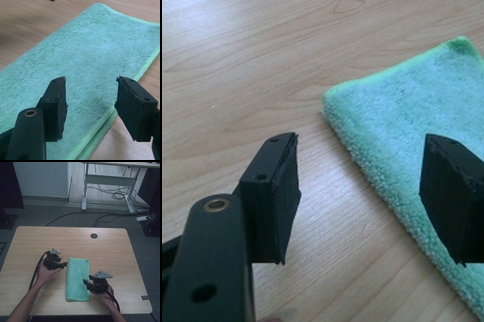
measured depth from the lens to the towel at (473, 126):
17.8 centimeters
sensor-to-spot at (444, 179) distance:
8.0 centimeters
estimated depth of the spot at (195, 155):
15.7 centimeters
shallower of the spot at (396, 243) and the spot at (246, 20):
The spot at (396, 243)
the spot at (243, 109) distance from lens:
17.3 centimeters
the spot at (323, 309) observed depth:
13.0 centimeters
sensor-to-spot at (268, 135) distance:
16.7 centimeters
